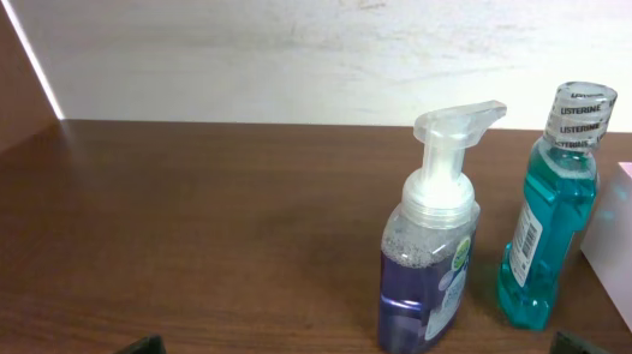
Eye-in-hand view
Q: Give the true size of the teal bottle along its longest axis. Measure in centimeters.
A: About 17.3 cm.
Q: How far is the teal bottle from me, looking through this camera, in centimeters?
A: About 23.3 cm.
